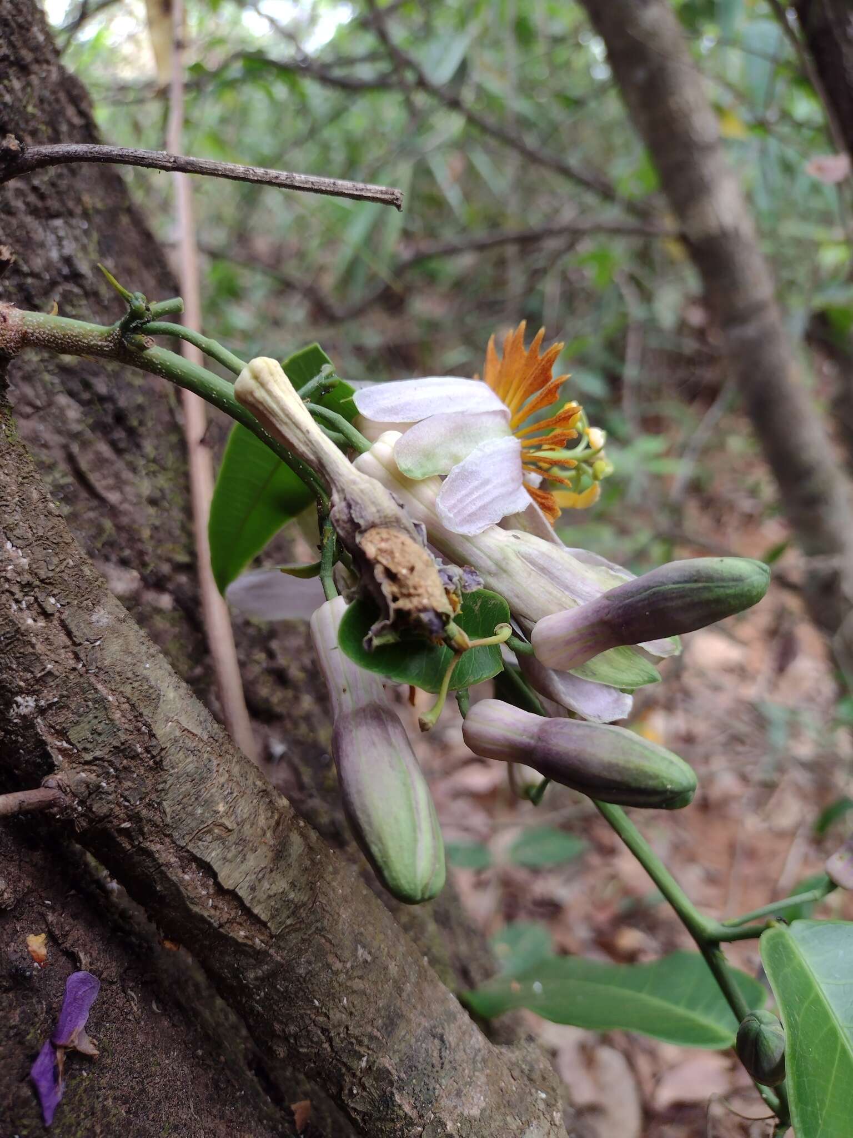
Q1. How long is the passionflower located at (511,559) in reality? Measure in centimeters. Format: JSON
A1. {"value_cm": 6}

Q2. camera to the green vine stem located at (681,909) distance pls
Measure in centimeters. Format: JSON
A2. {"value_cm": 19}

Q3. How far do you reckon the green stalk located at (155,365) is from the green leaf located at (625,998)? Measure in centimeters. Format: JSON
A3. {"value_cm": 16}

